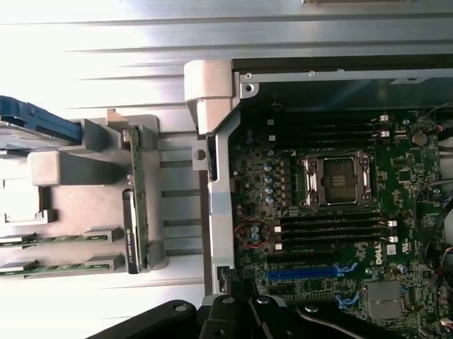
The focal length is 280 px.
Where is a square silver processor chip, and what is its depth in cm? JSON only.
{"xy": [384, 294], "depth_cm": 35.6}
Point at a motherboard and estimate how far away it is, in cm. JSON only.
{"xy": [326, 183], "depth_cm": 36.4}
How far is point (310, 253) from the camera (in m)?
0.361
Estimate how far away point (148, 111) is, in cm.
38.2
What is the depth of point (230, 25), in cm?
38.9
